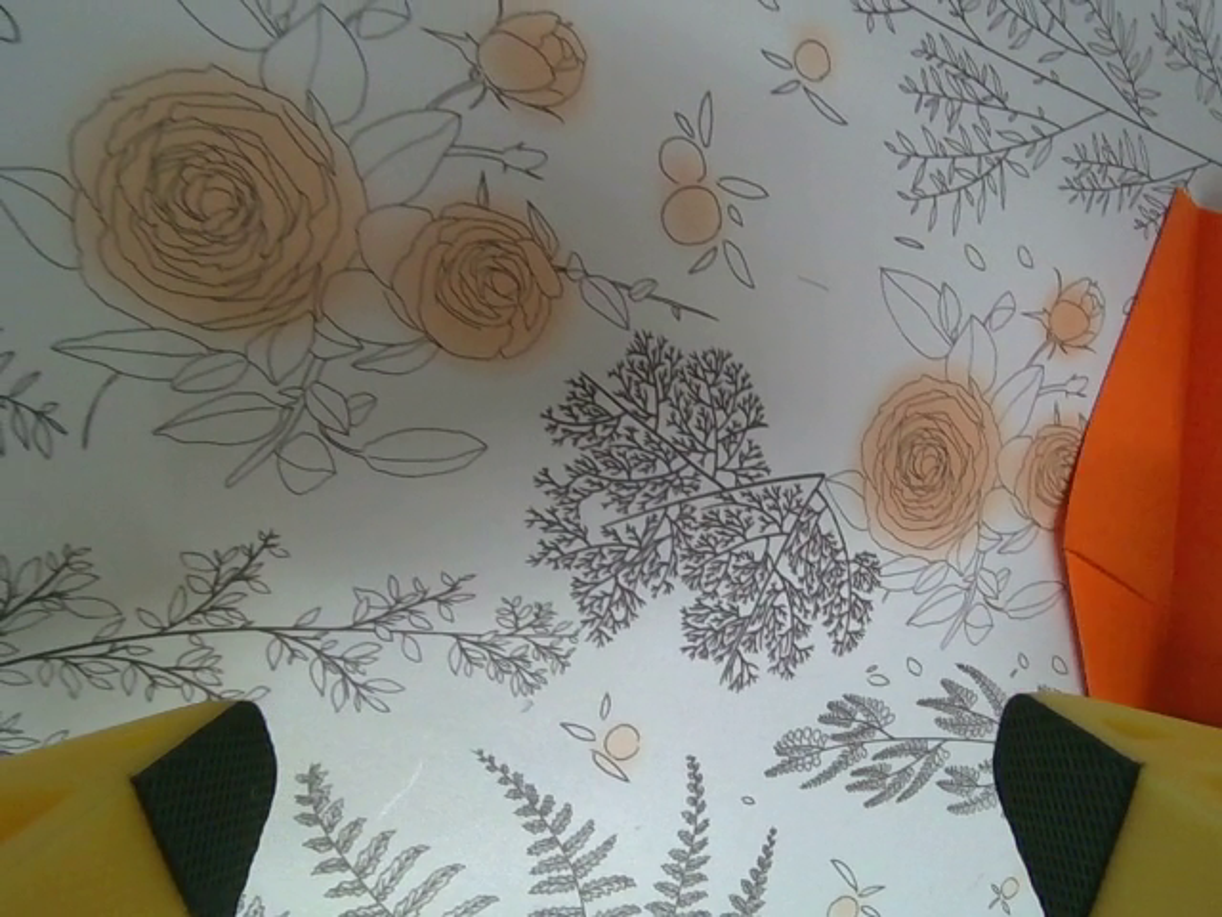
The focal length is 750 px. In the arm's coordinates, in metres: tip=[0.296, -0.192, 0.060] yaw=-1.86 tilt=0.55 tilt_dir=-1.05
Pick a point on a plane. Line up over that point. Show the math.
Plane: at (1158, 495)
Going straight down, the gripper lands at: (531, 635)
Error right in the picture ≈ 0.172 m
Error up in the picture ≈ 0.016 m
Picture right, in the arm's axes = (cos(yaw), sin(yaw)) = (cos(-1.86), sin(-1.86)) = (-0.285, -0.958)
Picture up, in the arm's axes = (-sin(yaw), cos(yaw)) = (0.958, -0.285)
Move = error right × picture right + error up × picture up = 0.172 × (-0.285, -0.958) + 0.016 × (0.958, -0.285) = (-0.034, -0.169) m
New position = tip + move = (0.296, -0.192) + (-0.034, -0.169) = (0.262, -0.361) m
Length of the move = √((-0.034)² + (-0.169)²) = 0.172 m
Lined up before moving (within 0.02 m)? 0.172 ≥ 0.02, so no
